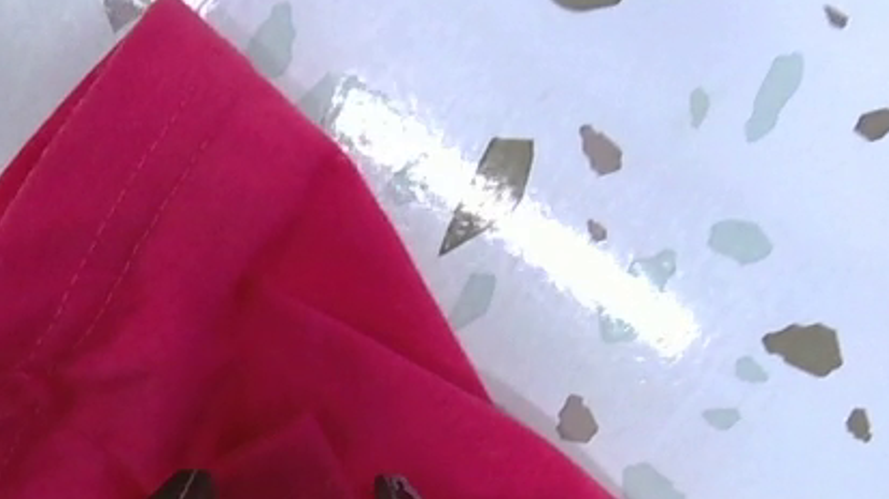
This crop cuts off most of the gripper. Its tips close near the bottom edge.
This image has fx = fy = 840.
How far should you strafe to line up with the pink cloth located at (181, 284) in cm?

1.9 cm to the left

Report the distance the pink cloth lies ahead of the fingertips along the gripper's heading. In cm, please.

2.6 cm

